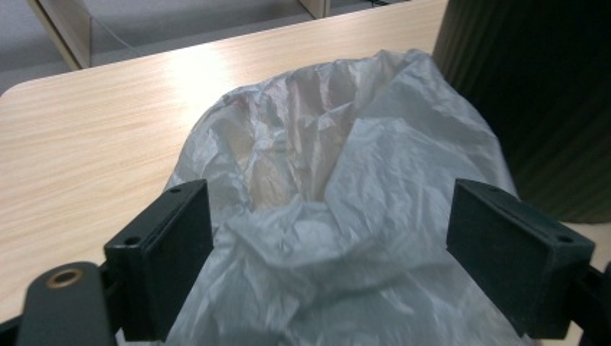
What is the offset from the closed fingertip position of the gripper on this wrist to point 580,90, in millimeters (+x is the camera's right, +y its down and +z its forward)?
(128, -49, 41)

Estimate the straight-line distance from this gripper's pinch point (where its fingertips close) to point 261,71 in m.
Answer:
0.251

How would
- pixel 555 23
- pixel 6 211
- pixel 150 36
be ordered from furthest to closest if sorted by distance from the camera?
pixel 150 36 → pixel 6 211 → pixel 555 23

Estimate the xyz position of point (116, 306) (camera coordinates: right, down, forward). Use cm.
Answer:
(-3.7, 2.6, 6.0)

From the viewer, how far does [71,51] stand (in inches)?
50.73

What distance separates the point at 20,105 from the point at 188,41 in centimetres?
142.5

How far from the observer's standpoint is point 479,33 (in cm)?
18.6

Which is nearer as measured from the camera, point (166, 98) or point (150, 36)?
point (166, 98)

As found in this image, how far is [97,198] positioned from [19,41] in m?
1.877

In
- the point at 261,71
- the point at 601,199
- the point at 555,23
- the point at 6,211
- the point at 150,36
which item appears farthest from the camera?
the point at 150,36

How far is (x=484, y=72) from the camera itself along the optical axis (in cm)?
19.0

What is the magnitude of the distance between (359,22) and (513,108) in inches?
10.55

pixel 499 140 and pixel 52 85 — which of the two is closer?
pixel 499 140

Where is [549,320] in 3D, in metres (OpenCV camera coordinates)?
(0.051, 0.031, 0.065)

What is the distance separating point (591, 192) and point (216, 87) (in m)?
0.307

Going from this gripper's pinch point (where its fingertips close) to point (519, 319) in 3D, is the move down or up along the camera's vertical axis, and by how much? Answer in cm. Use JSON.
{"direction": "down", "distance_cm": 2.5}

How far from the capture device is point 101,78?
12.57 inches

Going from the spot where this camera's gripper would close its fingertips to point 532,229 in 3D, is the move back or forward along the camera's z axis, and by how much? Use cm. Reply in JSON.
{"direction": "back", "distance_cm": 4.7}

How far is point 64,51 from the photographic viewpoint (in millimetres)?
1276

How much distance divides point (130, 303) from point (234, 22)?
1.851 meters

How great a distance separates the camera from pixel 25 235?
211 mm

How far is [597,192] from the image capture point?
19.0 cm

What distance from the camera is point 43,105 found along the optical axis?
29.2 cm

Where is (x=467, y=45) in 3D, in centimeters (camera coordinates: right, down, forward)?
(10.3, -8.1, 19.6)

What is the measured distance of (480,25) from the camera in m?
0.182

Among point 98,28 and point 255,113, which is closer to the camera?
point 255,113

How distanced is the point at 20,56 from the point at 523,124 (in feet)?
6.388
